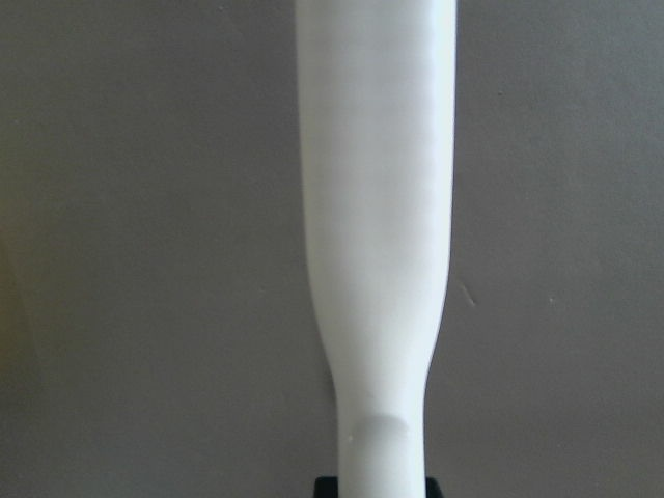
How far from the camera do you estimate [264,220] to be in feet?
0.92

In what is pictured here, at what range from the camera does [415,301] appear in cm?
11.4

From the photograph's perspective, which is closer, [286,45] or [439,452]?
[286,45]

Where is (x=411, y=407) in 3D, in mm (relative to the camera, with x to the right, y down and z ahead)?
(19, 39, 117)

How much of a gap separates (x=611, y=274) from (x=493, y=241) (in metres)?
0.07

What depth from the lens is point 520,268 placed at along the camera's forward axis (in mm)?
271

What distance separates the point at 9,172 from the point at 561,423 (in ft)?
1.19

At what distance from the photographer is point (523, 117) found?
10.14 inches

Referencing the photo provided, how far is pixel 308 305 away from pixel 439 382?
0.09 metres

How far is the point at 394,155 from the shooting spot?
110mm

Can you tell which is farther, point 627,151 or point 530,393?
point 530,393

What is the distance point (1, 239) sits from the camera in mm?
297

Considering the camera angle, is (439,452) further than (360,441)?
Yes

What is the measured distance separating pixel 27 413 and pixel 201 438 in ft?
0.39

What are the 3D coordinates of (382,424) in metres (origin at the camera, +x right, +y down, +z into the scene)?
(0.012, 0.042, 0.115)

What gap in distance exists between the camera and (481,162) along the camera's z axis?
26.4 cm

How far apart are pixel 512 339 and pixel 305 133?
212mm

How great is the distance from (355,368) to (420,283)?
2.6 cm

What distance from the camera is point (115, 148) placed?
280 millimetres

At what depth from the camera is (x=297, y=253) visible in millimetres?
282

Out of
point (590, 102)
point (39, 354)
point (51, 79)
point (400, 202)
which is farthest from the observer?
point (39, 354)

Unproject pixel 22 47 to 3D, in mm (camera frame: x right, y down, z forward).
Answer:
(-179, -116, 275)

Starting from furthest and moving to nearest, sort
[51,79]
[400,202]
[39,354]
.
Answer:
[39,354] > [51,79] > [400,202]
